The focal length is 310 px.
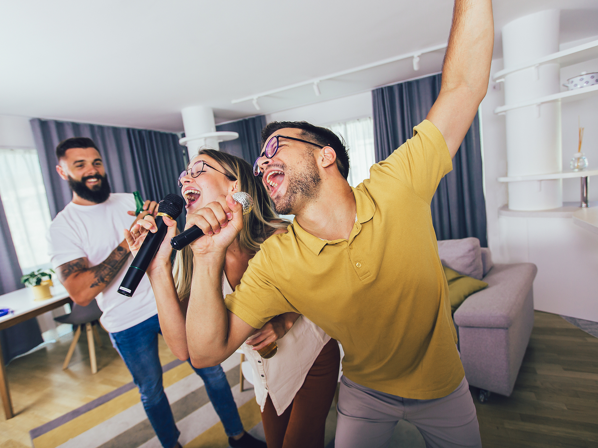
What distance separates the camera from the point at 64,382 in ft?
9.54

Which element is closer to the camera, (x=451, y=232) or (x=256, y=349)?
(x=256, y=349)

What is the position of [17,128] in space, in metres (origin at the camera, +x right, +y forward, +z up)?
(-3.47, 3.77, 1.18)

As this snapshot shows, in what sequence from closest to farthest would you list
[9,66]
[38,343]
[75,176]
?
[75,176] < [9,66] < [38,343]

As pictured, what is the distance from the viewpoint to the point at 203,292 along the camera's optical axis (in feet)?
2.95

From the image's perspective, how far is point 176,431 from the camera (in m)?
1.88

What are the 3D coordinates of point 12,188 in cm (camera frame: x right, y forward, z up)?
(-350, 374, 43)

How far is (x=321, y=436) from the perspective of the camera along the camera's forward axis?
49.9 inches

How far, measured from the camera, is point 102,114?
404 cm

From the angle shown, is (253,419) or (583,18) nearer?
(253,419)

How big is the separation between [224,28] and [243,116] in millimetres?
3147

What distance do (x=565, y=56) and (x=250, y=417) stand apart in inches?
151

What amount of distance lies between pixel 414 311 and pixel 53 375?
12.1 ft

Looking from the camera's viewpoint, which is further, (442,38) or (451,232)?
(451,232)

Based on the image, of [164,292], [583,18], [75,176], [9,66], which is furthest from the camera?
[583,18]

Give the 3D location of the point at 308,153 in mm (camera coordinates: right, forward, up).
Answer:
(34, 1172, 262)

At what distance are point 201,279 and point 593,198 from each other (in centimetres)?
438

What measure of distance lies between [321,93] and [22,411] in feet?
15.5

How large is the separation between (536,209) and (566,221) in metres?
0.24

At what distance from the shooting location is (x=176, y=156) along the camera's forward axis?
5953 millimetres

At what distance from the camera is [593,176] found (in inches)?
135

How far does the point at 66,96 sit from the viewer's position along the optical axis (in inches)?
127

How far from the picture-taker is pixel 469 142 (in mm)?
4133
